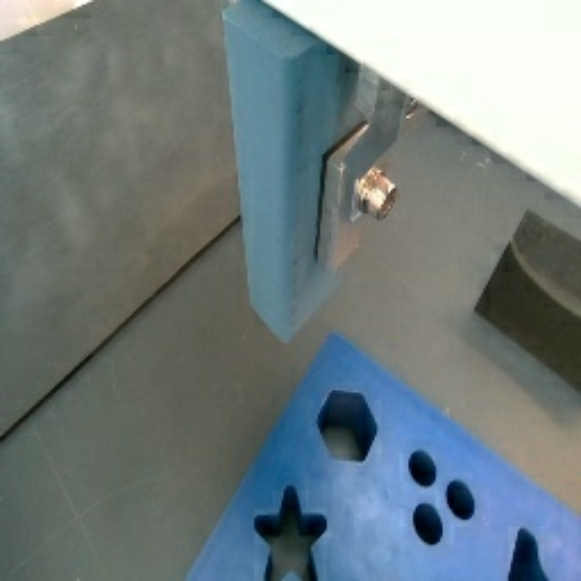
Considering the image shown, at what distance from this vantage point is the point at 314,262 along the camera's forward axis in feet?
0.472

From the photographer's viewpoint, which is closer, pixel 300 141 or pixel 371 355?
pixel 300 141

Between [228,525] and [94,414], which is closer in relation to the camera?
[228,525]

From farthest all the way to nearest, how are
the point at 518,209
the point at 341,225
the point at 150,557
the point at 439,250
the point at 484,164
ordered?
the point at 484,164, the point at 518,209, the point at 439,250, the point at 150,557, the point at 341,225

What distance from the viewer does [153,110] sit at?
14.39 inches

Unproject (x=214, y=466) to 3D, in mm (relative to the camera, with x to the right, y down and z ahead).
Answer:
(-57, 107, 291)

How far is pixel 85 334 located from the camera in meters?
0.331

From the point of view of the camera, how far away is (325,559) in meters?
0.215

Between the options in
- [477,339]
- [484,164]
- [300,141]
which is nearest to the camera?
[300,141]

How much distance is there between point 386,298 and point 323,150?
278 millimetres

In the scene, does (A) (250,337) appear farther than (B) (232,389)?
Yes

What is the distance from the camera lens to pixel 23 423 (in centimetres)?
30.9

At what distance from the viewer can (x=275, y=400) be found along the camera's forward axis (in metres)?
0.318

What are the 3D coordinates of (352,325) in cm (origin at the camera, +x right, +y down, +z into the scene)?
(6.9, 2.5, 35.6)

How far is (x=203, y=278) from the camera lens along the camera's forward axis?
0.386 metres

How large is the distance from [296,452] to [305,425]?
0.054ft

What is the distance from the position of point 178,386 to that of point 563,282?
15.65 inches

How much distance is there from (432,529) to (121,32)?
16.57 inches

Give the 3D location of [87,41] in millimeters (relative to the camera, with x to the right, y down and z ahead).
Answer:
(-186, -178, 332)

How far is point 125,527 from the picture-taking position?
0.269m

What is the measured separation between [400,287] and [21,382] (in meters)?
0.365

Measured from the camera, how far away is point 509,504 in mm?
229

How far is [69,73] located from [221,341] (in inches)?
9.18
